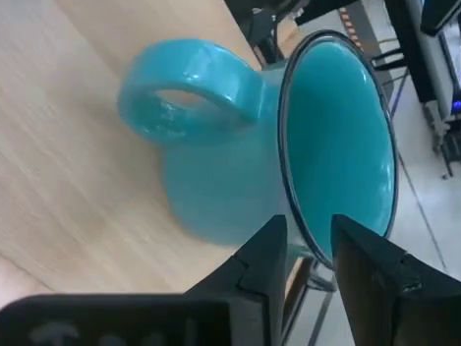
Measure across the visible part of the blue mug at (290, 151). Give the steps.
Physical size ≈ 12.9 cm
Edge pixels: (165, 159), (394, 145)
Size in the image = √((394 - 165)² + (159 - 145)²) = 229 px
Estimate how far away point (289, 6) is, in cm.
38.0
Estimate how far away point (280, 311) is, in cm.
8.3
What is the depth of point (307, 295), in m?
0.489
